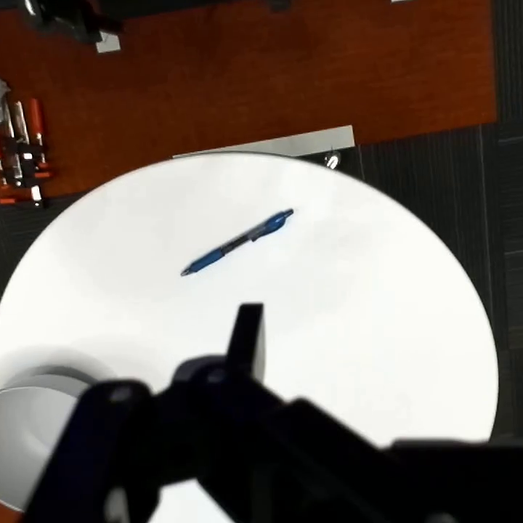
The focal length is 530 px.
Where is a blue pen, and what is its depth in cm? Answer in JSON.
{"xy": [237, 242], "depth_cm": 57.7}
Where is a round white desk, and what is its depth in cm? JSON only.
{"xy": [361, 298], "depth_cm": 61.0}
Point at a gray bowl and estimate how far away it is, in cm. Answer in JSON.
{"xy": [9, 437], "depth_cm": 63.7}
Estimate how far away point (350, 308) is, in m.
0.61
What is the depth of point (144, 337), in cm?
61.5
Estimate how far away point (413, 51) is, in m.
1.25
